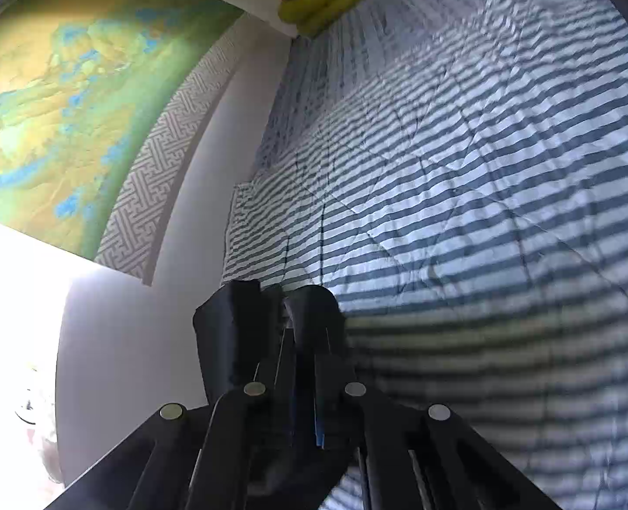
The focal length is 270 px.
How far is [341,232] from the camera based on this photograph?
1.209 feet

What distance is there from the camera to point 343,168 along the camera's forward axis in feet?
1.35

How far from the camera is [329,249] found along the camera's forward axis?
379 mm

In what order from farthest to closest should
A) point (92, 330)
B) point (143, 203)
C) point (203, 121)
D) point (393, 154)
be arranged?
point (203, 121) > point (143, 203) > point (92, 330) > point (393, 154)

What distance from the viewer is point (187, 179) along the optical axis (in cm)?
67.8

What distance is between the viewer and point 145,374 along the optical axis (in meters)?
0.51

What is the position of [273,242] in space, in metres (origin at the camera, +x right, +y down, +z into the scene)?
(-0.080, -0.025, 0.530)

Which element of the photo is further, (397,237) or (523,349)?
(397,237)

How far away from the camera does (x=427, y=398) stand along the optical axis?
0.20 metres

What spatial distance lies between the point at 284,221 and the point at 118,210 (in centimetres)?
42.0

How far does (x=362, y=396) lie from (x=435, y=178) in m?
0.26

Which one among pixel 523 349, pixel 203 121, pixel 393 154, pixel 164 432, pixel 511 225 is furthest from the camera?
pixel 203 121

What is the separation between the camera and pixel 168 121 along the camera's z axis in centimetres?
64.8

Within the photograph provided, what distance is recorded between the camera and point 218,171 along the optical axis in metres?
0.75

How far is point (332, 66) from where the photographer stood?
24.54 inches

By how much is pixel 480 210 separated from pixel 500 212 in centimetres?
2.1

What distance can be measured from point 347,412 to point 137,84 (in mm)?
954

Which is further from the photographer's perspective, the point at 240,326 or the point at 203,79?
the point at 203,79

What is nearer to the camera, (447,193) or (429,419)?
(429,419)

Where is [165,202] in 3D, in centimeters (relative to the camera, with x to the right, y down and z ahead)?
(-37.6, -13.6, 61.2)

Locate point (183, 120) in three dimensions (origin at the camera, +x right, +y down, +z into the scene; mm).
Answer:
(-389, -411, 680)

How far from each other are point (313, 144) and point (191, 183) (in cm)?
37.4

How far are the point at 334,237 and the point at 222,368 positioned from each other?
0.863 feet
